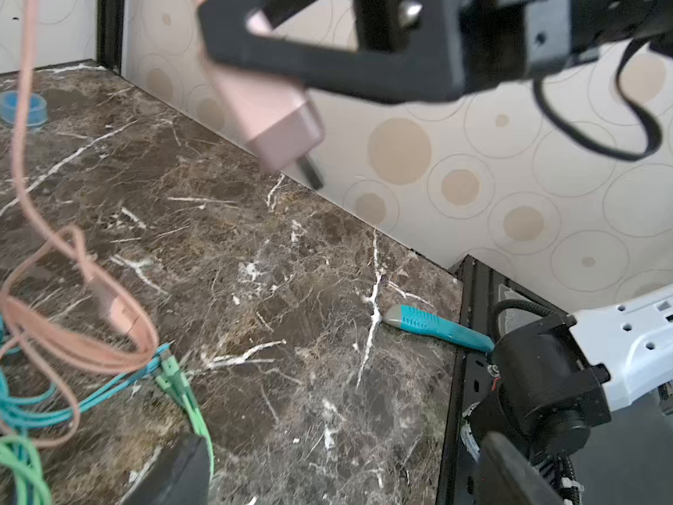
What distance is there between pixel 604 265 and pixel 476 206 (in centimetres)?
20.9

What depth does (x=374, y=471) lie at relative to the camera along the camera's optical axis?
35.3 centimetres

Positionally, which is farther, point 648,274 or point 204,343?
point 648,274

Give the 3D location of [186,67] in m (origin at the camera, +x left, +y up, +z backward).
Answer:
(0.264, 0.306, -0.677)

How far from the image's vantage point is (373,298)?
1.650 ft

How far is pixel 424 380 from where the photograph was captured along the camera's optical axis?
1.456 feet

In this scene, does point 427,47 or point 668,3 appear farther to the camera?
point 668,3

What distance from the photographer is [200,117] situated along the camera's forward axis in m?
0.719

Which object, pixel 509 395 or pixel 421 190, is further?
pixel 421 190

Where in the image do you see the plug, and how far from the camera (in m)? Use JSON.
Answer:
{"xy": [270, 113], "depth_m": 0.129}

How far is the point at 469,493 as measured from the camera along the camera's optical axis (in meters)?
0.368

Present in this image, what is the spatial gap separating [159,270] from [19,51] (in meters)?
0.446

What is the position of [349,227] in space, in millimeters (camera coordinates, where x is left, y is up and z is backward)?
(-20, 37, -591)

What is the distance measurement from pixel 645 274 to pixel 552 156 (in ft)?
0.741

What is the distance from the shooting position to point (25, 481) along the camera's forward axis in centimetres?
19.9

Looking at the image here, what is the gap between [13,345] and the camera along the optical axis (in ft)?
1.010

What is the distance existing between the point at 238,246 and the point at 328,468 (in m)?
0.251

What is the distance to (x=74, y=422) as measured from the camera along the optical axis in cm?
28.8
